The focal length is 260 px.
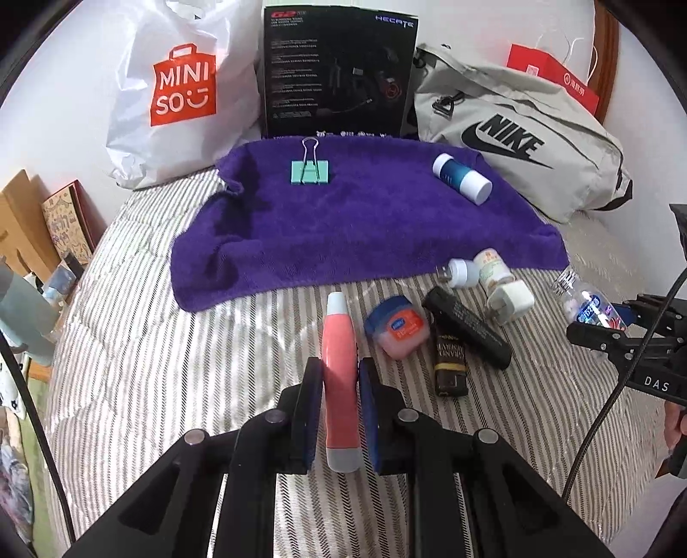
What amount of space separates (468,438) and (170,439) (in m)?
0.161

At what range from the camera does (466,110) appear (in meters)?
0.284

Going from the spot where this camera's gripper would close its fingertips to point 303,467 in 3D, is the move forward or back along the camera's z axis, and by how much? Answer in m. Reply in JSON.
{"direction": "back", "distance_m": 0.069}

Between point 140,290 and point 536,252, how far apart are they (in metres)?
0.375

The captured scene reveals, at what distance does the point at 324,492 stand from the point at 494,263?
0.201 metres

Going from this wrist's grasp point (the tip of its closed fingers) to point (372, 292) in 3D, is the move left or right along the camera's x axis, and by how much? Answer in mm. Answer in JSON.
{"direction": "right", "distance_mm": 25}

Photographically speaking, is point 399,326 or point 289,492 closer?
point 289,492

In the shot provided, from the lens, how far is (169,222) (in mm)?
240

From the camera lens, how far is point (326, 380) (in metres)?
0.114

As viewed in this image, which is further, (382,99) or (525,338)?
(382,99)

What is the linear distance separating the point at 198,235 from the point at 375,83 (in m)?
0.325

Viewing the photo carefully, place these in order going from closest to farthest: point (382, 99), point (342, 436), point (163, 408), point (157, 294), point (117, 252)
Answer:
point (342, 436) < point (163, 408) < point (157, 294) < point (117, 252) < point (382, 99)

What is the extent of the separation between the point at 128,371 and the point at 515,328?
306 millimetres

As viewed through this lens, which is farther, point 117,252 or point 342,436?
point 117,252

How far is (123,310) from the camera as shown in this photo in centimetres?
17.3

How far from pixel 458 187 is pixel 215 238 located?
27.5cm

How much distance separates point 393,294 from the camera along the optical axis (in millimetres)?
196

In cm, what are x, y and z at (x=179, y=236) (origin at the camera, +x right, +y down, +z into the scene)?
(-11.2, -4.2, 15.6)

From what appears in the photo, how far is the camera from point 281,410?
0.079m

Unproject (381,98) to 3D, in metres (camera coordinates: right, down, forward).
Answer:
(0.061, -0.294, 0.303)

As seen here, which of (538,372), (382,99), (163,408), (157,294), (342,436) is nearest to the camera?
(342,436)

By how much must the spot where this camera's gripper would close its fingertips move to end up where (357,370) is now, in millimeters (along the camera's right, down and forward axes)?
(9, -2, -13)

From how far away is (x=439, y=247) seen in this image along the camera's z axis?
0.187 m

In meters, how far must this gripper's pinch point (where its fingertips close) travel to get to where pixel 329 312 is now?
0.028

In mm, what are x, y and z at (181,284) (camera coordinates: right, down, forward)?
(-109, -9, 158)

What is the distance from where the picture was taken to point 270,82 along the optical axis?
261 mm

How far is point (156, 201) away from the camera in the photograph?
0.875 feet
